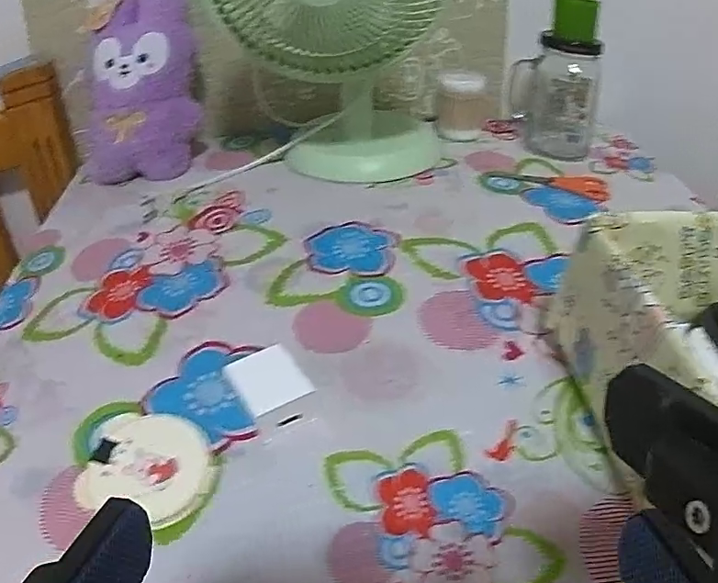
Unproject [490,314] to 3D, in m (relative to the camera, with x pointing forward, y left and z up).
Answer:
(0.384, -0.091, -0.015)

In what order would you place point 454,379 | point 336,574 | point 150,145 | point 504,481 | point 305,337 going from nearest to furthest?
point 336,574
point 504,481
point 454,379
point 305,337
point 150,145

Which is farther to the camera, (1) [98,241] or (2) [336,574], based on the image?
(1) [98,241]

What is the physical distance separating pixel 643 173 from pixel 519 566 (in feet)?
1.646

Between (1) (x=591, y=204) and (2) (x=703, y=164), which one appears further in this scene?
(2) (x=703, y=164)

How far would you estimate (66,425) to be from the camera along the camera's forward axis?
12.36 inches

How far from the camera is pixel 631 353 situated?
0.251m

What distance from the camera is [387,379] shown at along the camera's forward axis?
1.109 ft

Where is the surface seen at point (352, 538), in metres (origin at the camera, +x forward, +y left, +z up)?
(0.254, 0.004, -0.118)

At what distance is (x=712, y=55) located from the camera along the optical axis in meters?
0.668

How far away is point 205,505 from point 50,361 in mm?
181

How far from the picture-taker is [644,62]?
67.5cm

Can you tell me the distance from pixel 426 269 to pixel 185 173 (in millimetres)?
315

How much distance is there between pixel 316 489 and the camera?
0.909ft

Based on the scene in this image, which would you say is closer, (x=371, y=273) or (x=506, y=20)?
(x=371, y=273)

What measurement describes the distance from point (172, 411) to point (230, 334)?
74mm

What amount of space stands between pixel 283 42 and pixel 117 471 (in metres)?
0.357

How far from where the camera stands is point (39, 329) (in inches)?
15.39

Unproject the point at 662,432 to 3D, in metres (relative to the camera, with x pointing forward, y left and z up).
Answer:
(0.083, -0.051, -0.023)

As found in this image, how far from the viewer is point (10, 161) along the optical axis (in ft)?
1.994

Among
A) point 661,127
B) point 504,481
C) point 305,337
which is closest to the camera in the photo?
point 504,481

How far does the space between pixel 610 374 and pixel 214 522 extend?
0.718 ft

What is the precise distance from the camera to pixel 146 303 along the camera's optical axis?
1.345 feet
